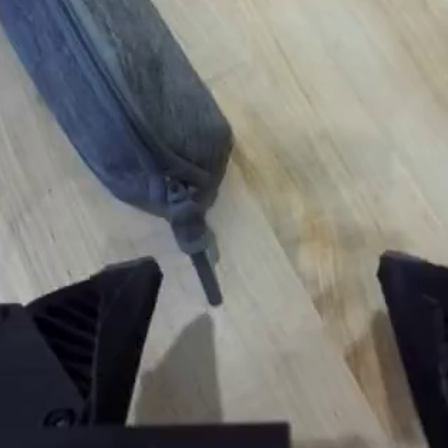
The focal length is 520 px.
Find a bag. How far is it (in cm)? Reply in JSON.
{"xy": [123, 90], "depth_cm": 24.1}
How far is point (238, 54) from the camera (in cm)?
34.0
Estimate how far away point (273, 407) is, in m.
0.277
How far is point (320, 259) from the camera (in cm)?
30.0
